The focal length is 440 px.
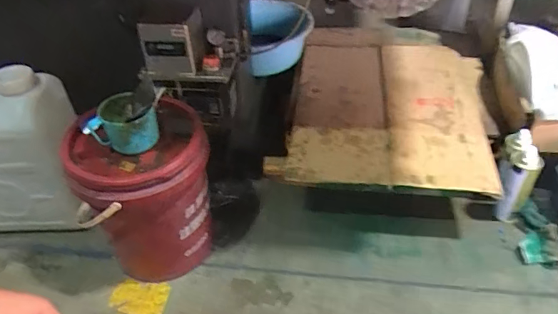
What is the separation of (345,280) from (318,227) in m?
0.173

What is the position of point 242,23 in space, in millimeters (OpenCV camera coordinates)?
(-84, -312, 1022)

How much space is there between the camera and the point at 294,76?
51.22 inches

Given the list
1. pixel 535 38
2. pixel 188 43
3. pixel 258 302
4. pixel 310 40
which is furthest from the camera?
pixel 310 40

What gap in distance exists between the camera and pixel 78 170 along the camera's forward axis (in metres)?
0.843

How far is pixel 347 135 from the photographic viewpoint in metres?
1.137

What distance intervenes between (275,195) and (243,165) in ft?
0.465

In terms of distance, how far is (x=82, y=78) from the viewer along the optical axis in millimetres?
1071

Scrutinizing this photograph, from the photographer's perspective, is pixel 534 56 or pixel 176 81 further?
pixel 534 56

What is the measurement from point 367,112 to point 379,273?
0.424m

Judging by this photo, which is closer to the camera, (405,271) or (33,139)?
(33,139)

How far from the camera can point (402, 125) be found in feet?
3.862

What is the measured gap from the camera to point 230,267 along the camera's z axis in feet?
3.549

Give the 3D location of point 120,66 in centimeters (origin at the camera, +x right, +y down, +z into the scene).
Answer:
(-37.7, -21.6, 103.8)

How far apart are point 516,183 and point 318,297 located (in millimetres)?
558

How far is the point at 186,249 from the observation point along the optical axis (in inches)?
40.15

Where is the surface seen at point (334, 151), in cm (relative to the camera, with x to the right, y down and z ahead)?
(14.1, -1.4, 111.4)

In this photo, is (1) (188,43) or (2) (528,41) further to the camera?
(2) (528,41)

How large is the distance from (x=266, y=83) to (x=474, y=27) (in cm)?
90.6

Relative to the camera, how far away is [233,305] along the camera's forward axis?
1013 millimetres

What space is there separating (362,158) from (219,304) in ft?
1.619

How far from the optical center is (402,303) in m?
1.002

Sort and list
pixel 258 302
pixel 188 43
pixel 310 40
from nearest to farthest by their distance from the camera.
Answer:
pixel 188 43 → pixel 258 302 → pixel 310 40
